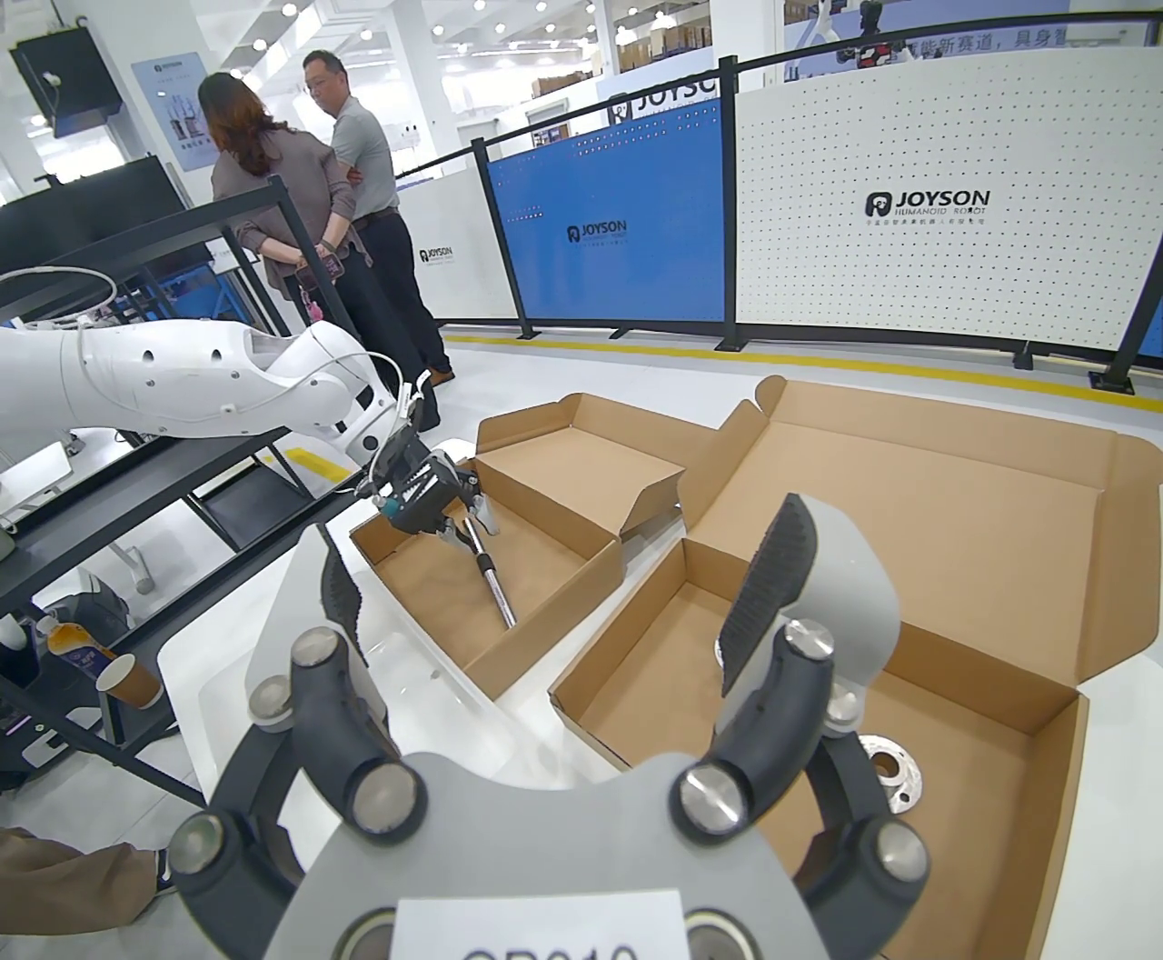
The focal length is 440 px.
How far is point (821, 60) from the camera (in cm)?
148.1
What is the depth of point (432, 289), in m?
3.251
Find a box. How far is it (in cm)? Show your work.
Location: (575, 471)
Edge pixels: (417, 621), (647, 412)
Apparent size = √((647 - 417)² + (621 - 412)²) = 311 px
True size ≈ 41.4 cm
Depth = focal length × true size / apparent size = 440 × 41.4 / 311 = 58.6 cm
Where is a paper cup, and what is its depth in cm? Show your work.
Location: (127, 681)
Edge pixels: (108, 665), (149, 706)
Apparent size = √((149 - 108)² + (706 - 665)²) = 58 px
True size ≈ 9.1 cm
Depth = focal length × true size / apparent size = 440 × 9.1 / 58 = 69.0 cm
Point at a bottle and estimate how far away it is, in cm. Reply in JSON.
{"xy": [83, 655], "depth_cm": 66.6}
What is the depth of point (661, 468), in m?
0.605
